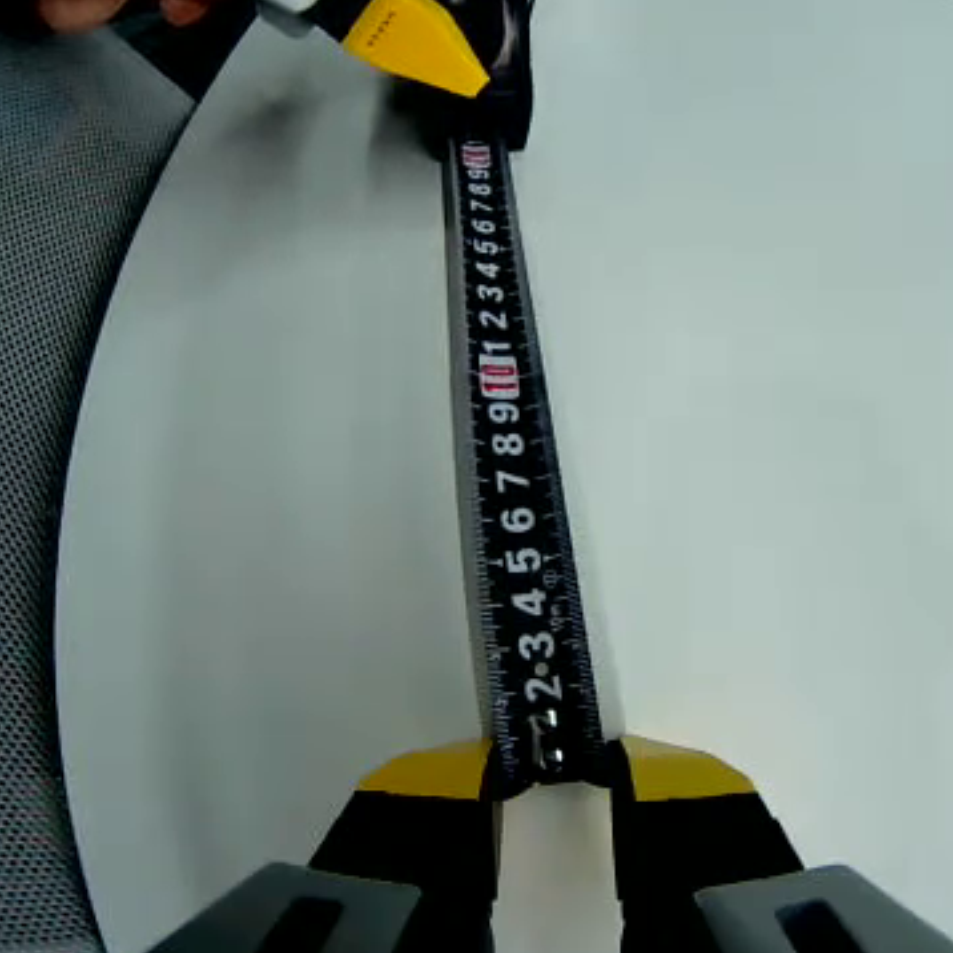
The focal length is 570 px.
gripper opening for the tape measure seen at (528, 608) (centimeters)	2
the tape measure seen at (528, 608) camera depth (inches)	5
